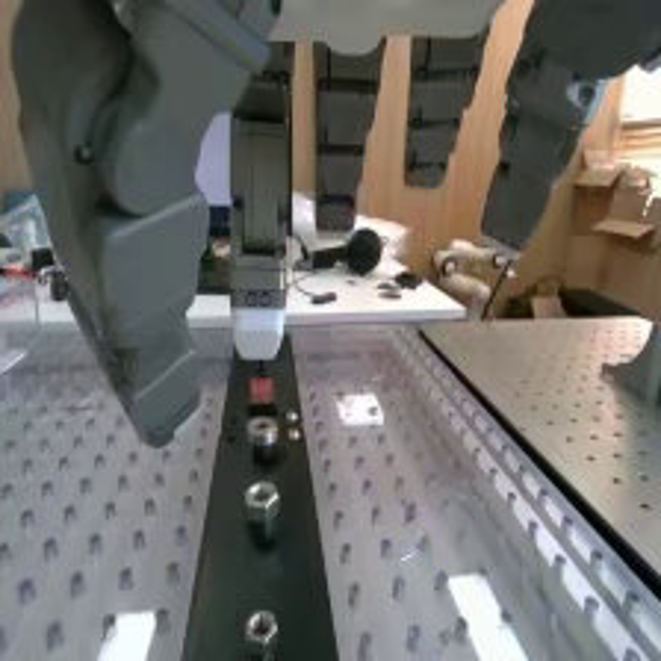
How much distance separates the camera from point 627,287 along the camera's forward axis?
277.1 cm

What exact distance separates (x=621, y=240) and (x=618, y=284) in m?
0.232

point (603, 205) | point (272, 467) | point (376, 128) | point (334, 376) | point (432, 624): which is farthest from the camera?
point (603, 205)

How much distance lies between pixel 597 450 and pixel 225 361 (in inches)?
14.73

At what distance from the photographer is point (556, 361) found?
498 millimetres

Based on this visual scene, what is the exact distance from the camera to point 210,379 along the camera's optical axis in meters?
0.429

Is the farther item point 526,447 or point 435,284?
point 435,284

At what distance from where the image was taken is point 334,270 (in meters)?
1.214

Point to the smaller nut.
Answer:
[264,630]

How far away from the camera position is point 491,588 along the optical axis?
220 millimetres

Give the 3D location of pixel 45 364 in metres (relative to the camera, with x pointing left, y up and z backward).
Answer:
(0.325, -0.030, -0.450)

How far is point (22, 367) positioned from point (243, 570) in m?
0.379

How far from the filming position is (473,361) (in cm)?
49.2

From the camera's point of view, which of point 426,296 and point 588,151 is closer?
point 426,296

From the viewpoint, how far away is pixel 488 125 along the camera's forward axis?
282.9cm

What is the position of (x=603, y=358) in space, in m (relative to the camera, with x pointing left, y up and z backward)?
(-0.341, -0.028, -0.509)

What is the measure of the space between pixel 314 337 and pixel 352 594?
344 mm

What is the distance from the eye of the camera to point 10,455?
0.307 metres
